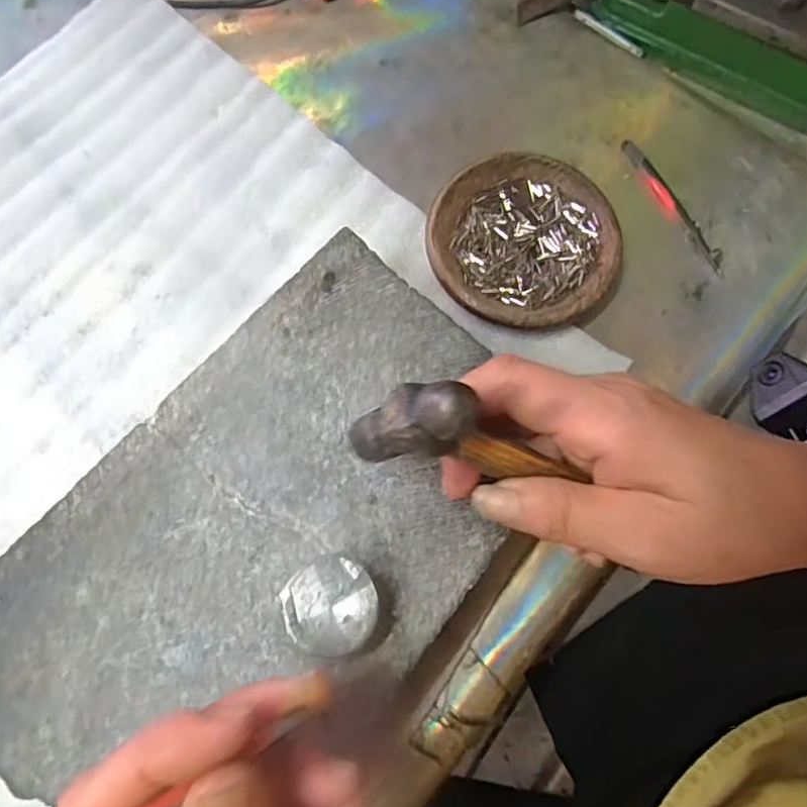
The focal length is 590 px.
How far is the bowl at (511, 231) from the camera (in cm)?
35.0
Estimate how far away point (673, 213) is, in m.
0.366
